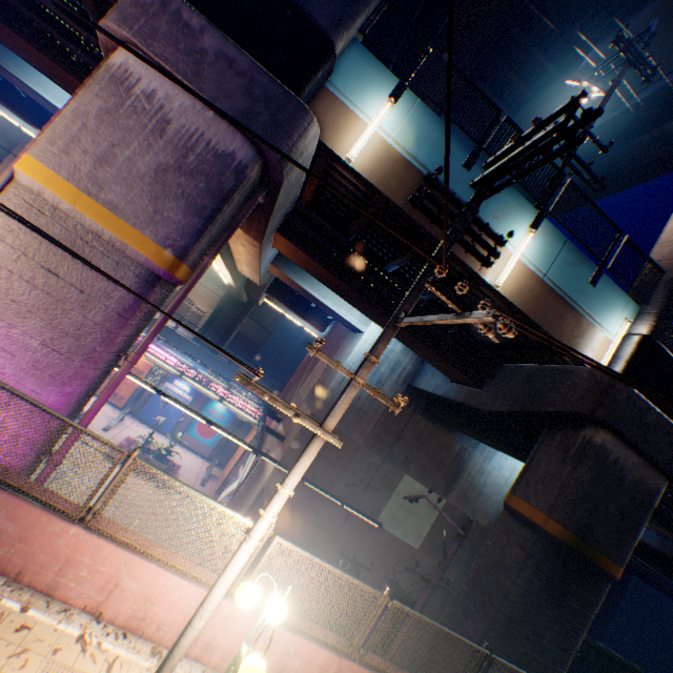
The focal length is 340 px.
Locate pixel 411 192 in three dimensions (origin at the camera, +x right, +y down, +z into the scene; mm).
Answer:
(1896, -3619, 8484)

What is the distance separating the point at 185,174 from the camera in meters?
6.61

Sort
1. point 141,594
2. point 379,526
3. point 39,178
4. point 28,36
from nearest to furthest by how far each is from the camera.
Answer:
point 141,594 < point 39,178 < point 28,36 < point 379,526

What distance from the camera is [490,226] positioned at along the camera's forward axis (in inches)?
354

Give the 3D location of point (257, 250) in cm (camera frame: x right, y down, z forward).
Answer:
(-265, -287, 1125)

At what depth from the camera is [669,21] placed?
44.3 feet

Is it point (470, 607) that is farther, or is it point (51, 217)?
point (470, 607)

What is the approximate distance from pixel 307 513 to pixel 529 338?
1323 cm

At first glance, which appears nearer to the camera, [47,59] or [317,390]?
[47,59]

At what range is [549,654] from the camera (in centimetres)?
879

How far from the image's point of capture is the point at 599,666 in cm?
2395

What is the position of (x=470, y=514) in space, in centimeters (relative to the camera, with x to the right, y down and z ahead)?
(759, 1009, 1905)

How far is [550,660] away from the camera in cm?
880

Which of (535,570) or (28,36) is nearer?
(535,570)

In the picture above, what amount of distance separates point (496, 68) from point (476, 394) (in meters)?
20.3

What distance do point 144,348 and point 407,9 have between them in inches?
864

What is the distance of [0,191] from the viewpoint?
6332 mm

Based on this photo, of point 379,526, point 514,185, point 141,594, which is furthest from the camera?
point 514,185

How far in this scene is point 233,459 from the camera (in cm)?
2261

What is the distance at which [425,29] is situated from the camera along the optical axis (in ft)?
61.6

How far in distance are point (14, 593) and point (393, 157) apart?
1056cm

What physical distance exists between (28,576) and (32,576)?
37mm

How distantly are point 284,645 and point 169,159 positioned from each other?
8.93 meters
